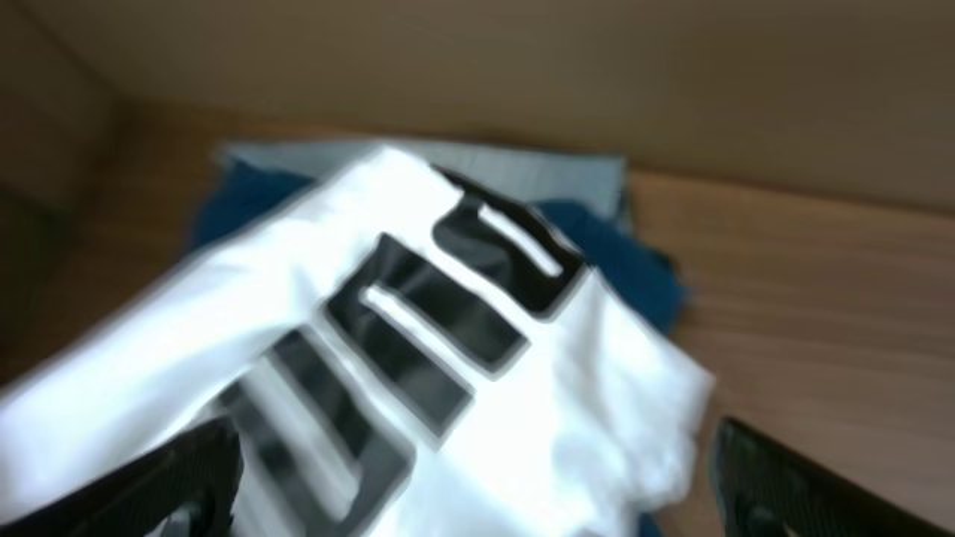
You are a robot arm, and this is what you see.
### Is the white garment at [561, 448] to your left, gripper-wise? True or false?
false

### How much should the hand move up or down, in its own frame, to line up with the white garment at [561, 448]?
The gripper should go 6.9 cm down.

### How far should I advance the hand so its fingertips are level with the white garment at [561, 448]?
I'd say 6.4 cm.

